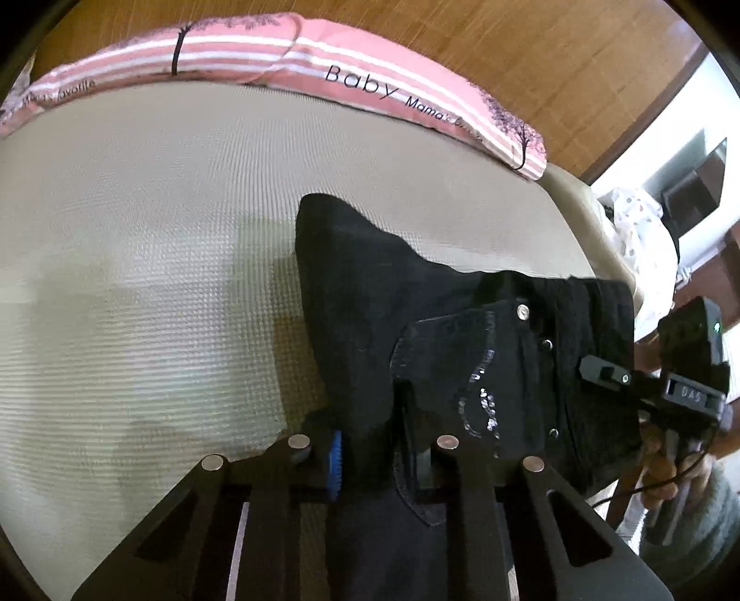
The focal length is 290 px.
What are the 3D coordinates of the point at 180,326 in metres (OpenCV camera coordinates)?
(-0.104, 0.008, 0.130)

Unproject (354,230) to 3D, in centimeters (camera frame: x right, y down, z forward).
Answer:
(-0.8, -4.1, 14.1)

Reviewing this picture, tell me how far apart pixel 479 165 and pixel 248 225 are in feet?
1.28

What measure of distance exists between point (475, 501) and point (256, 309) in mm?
143

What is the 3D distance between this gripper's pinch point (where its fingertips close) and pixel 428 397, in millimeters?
31

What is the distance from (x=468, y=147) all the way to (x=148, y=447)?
1.814 ft

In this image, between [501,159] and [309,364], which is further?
[501,159]

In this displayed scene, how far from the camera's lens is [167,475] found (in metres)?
0.10

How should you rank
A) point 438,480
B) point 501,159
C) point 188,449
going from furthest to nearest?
point 501,159 → point 188,449 → point 438,480

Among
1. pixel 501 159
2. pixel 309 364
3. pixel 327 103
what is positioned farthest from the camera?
pixel 501 159

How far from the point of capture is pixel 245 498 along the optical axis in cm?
6.3

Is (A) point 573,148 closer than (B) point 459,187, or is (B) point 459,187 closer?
(B) point 459,187

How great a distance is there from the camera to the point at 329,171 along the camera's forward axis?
228 mm

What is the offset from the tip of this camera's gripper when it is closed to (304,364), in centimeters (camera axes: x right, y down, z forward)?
(-3.7, -0.6, 2.4)

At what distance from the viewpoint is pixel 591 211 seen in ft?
1.89

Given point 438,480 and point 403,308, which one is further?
point 403,308

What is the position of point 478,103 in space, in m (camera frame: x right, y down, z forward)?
(0.175, -0.342, 0.349)

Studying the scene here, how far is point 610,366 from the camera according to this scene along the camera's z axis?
0.478 feet

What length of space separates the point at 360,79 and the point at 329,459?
1.246ft

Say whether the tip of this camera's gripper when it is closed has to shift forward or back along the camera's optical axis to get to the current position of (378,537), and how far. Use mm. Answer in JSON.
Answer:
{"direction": "back", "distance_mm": 41}

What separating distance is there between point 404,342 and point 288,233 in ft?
0.36

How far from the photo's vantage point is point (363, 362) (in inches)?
4.68

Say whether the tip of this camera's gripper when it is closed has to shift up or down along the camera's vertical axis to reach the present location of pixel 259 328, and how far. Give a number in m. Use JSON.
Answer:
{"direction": "up", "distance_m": 0.026}

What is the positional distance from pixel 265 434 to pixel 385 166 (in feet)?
0.87

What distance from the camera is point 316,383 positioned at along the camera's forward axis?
6.06 inches

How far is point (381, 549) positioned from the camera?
8.8 cm

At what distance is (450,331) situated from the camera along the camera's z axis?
153mm
